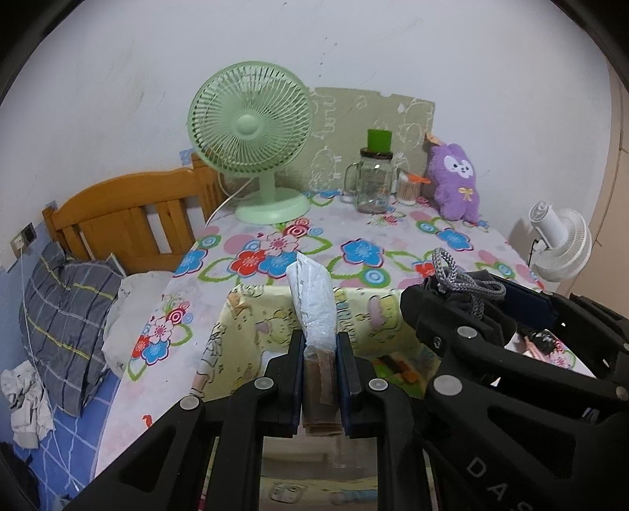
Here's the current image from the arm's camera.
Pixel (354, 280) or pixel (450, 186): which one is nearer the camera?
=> Pixel (354, 280)
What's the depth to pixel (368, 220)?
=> Around 494 mm
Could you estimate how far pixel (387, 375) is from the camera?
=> Around 182 mm
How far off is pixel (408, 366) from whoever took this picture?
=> Around 195 mm
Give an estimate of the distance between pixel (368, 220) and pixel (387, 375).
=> Around 372 mm
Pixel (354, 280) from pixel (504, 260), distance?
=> Around 344 mm
